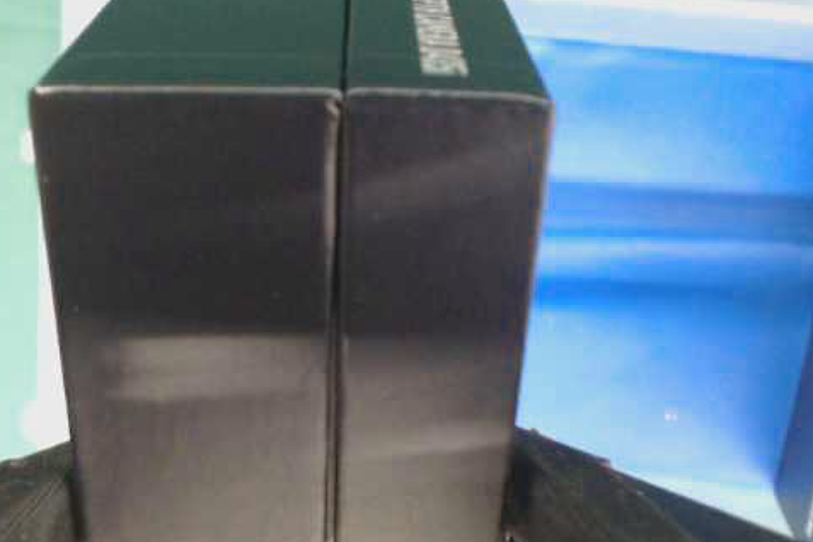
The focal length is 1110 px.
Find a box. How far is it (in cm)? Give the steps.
Position in the image: (292, 331)
Edges: (65, 385), (329, 385)
Apparent size = 329 - 65 = 264 px
Real size: about 2.9 cm
Depth = focal length * real size / apparent size = 1110 * 2.9 / 264 = 12.2 cm
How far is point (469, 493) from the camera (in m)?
0.128
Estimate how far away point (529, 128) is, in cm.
10.4
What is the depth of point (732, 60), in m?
0.358
